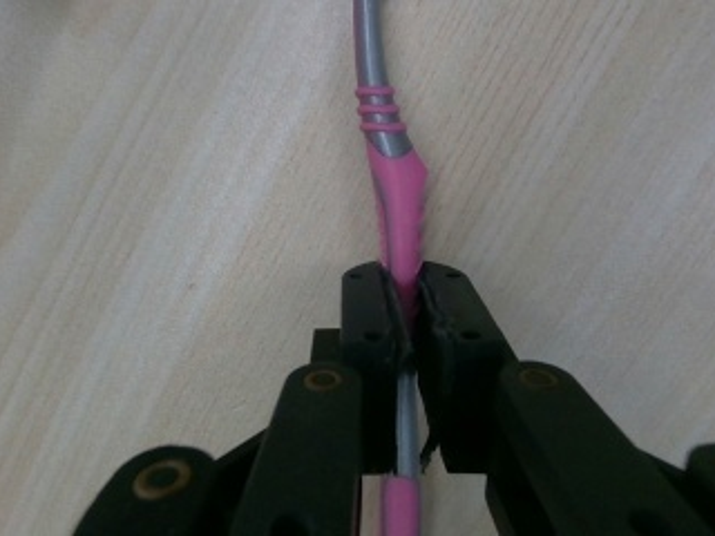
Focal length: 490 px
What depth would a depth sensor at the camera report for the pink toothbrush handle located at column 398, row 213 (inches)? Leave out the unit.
3.6
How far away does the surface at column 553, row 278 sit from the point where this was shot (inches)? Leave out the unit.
4.4
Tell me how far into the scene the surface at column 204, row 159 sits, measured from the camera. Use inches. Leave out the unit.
4.4
